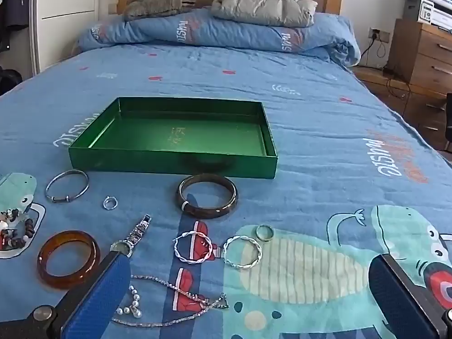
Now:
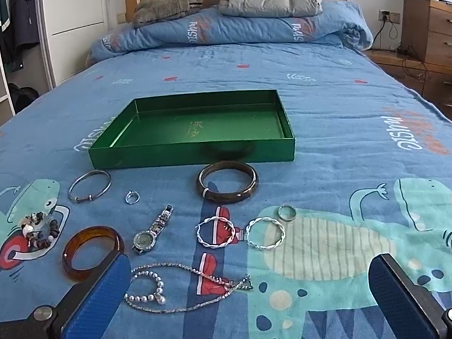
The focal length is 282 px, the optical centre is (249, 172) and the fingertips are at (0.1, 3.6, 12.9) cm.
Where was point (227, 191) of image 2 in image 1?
[206, 205]
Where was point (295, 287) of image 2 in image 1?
[270, 308]
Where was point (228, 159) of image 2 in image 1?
[209, 171]
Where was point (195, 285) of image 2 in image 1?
[171, 300]
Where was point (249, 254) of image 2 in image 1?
[226, 273]
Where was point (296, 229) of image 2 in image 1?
[273, 250]
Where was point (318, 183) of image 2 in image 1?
[297, 204]
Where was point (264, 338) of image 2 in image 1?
out of view
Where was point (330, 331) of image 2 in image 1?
out of view
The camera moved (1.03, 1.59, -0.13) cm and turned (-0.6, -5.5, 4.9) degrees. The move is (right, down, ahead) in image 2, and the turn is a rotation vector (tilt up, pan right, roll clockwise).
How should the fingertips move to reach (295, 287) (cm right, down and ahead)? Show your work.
Same point in image 1: (270, 308)
Lens distortion: too large to triangulate
Estimated depth: about 22.9 cm
Right of the camera: about 4.0 cm
Down from the camera: about 10.1 cm
Offset = (right, down, depth) - fingertips = (4.0, 10.1, 22.9) - (0.1, 3.6, 12.9) = (3.9, 6.5, 10.0) cm
Is that point where the fingertips would close? no
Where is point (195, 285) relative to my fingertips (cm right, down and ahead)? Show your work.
Same point in image 1: (171, 300)
Lens distortion: too large to triangulate
Estimated depth: about 23.4 cm
Right of the camera: about -4.9 cm
Down from the camera: about 10.1 cm
Offset = (right, down, depth) - fingertips = (-4.9, 10.1, 23.4) - (0.1, 3.6, 12.9) = (-5.0, 6.5, 10.5) cm
Is that point where the fingertips would close? no
